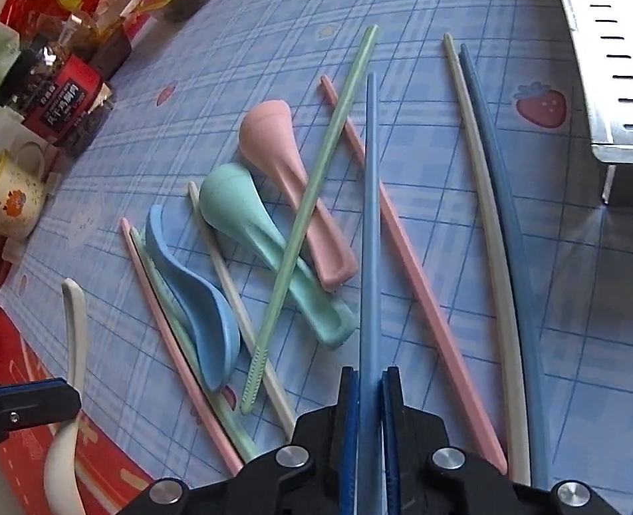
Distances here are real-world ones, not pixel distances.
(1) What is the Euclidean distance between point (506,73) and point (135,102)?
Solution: 364 millimeters
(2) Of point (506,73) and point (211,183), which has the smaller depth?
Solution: Point (506,73)
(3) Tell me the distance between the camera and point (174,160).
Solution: 288 millimeters
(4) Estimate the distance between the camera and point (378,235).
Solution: 154 millimeters
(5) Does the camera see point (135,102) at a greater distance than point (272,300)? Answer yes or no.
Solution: Yes
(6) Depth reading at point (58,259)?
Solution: 347 millimeters
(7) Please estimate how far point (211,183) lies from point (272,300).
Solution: 84 millimeters
